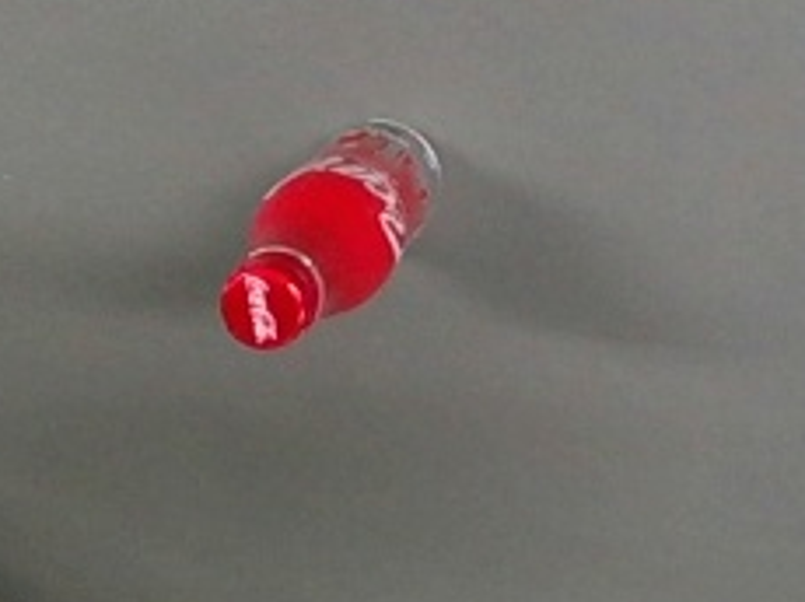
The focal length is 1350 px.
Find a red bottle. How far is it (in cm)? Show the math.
Location: (327, 239)
Edge pixels: (276, 185), (380, 289)
Apparent span = √((380 - 276)² + (289 - 185)²) = 147 px
True span ≈ 5.1 cm
Distance = focal length × true span / apparent span = 1350 × 5.1 / 147 = 46.8 cm
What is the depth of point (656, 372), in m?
0.594
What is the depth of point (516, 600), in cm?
62.4
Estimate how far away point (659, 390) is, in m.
0.596
